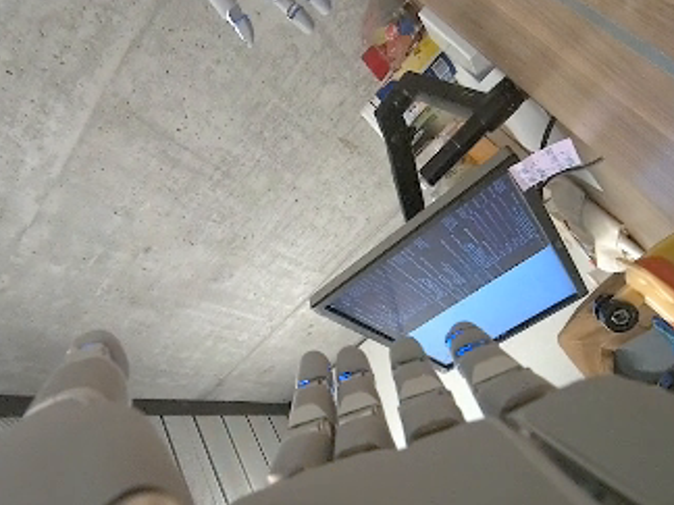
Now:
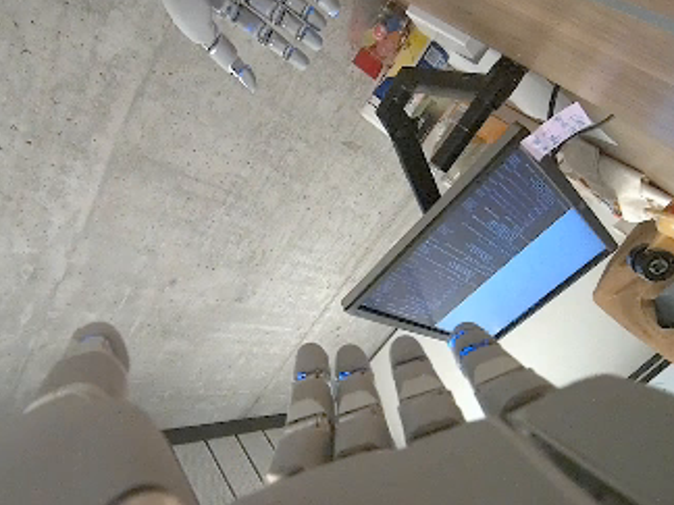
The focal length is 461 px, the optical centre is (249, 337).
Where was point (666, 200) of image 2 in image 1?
[639, 254]
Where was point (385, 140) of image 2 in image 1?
[382, 144]
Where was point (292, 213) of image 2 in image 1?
[279, 201]
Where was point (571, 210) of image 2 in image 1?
[548, 248]
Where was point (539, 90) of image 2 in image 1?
[535, 119]
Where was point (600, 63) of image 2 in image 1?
[599, 101]
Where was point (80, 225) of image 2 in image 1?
[55, 172]
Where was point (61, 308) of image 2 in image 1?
[25, 255]
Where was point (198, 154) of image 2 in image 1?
[190, 122]
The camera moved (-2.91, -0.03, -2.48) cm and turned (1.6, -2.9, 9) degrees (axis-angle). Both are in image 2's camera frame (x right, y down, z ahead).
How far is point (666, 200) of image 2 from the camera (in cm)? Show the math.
Match in image 1: (639, 254)
Lens distortion: small, but non-square pixels can throw off triangulation
Depth ≈ 89.6 cm
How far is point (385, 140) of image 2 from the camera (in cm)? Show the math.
Match in image 1: (382, 144)
Lens distortion: small, but non-square pixels can throw off triangulation
Depth ≈ 151.2 cm
